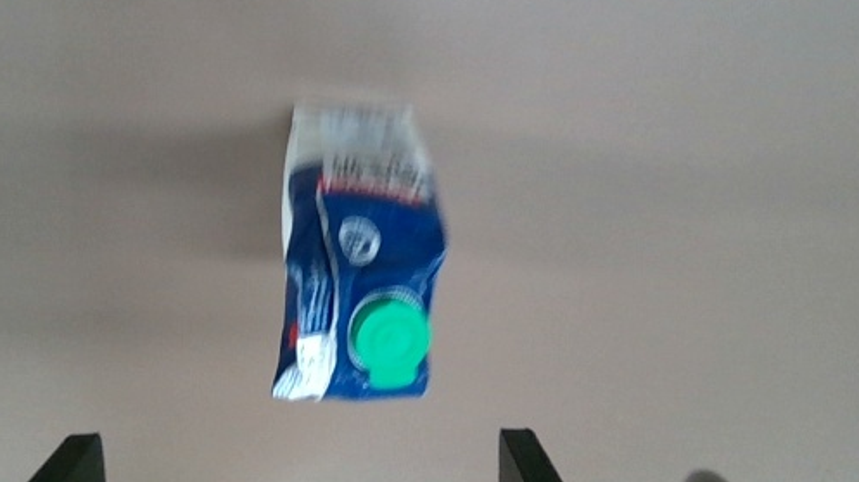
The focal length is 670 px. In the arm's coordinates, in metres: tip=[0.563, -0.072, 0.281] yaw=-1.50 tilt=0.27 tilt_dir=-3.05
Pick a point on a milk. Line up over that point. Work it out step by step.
Milk: at (360, 282)
Going straight down, the gripper lands at: (312, 260)
Error right in the image ≈ 0.018 m
Error up in the image ≈ -0.007 m
Image right, in the arm's axes = (cos(yaw), sin(yaw)) = (cos(-1.50), sin(-1.50)) = (0.071, -0.997)
Image up, in the arm's axes = (-sin(yaw), cos(yaw)) = (0.997, 0.071)
Move = error right × image right + error up × image up = 0.018 × (0.071, -0.997) + (-0.007) × (0.997, 0.071) = (-0.006, -0.018) m
Target = tip + move = (0.563, -0.072) + (-0.006, -0.018) = (0.557, -0.090) m
Distance to move = √((-0.006)² + (-0.018)²) = 0.019 m
Lined up already (within 0.02 m)? 0.019 < 0.02, so yes
